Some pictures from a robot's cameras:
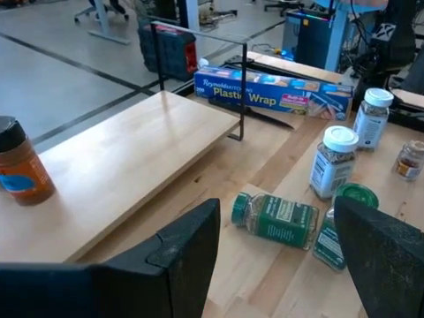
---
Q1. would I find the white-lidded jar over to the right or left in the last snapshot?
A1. right

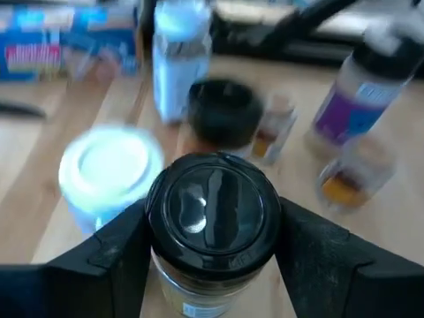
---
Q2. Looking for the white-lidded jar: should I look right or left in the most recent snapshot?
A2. left

